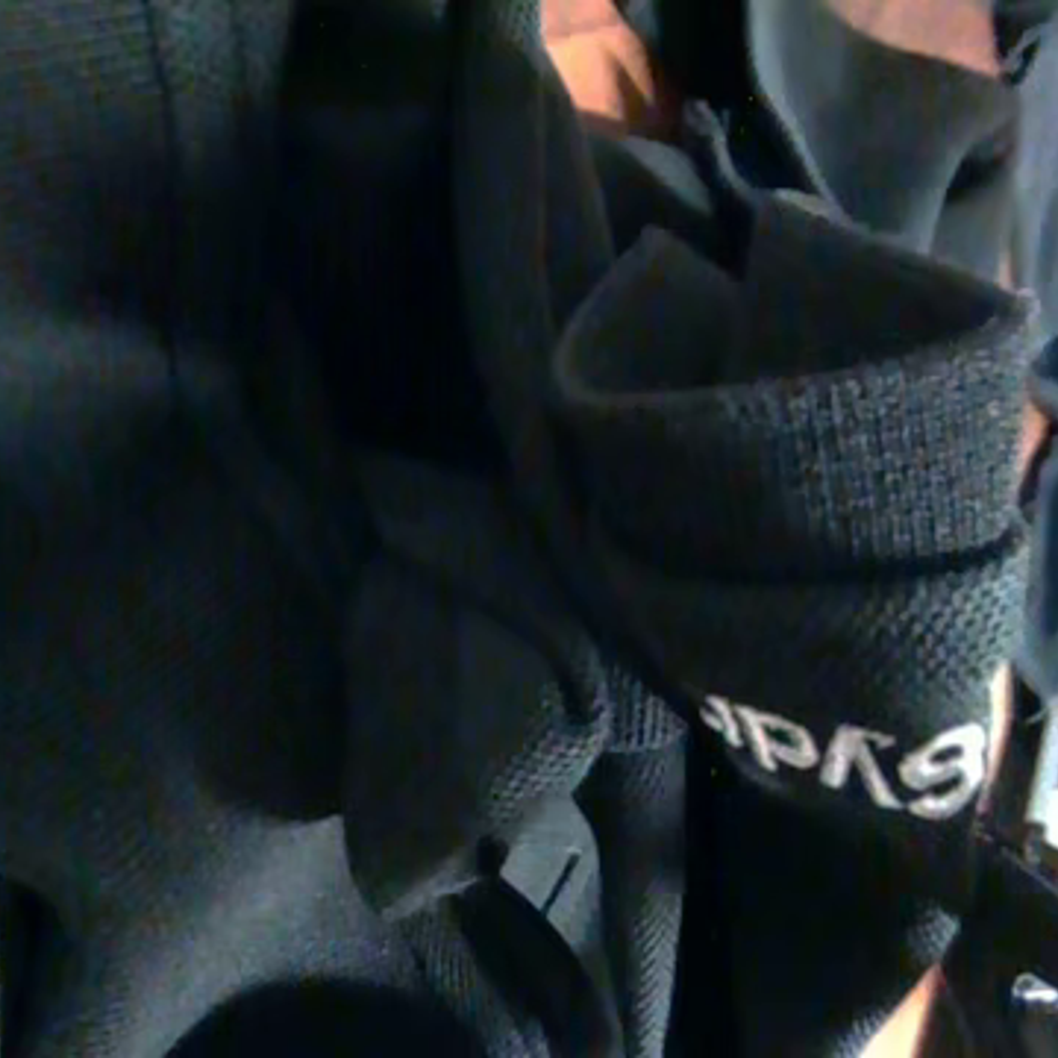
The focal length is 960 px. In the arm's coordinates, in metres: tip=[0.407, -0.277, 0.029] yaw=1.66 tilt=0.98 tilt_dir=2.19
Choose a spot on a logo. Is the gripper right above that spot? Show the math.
Logo: at (936, 783)
Going straight down, the gripper lands at: (275, 807)
Offset right in the image ≈ 0.018 m
Offset up in the image ≈ 0.011 m
Image right, in the arm's axes = (cos(yaw), sin(yaw)) = (cos(1.66), sin(1.66)) = (-0.089, 0.996)
Image up, in the arm's axes = (-sin(yaw), cos(yaw)) = (-0.996, -0.089)
Move = offset right * image right + offset up * image up = 0.018 * (-0.089, 0.996) + 0.011 * (-0.996, -0.089) = (-0.013, 0.017) m
Goal = tip + move = (0.407, -0.277) + (-0.013, 0.017) = (0.394, -0.260) m
Length of the move = sqrt((-0.013)^2 + 0.017^2) = 0.021 m
Lined up (within 0.02 m)? 0.021 >= 0.02, so no
